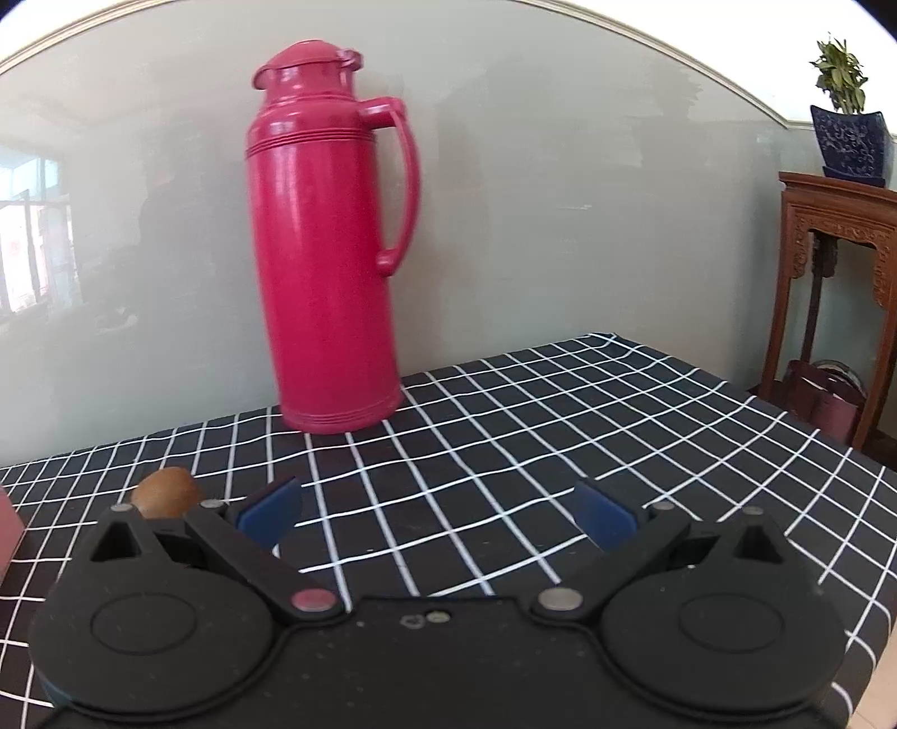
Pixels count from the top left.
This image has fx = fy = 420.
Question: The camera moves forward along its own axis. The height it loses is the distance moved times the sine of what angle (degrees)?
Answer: 22

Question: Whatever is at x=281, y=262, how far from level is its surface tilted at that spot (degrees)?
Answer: 89

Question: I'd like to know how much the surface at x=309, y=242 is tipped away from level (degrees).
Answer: 89

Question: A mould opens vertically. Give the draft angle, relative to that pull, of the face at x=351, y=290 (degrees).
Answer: 1

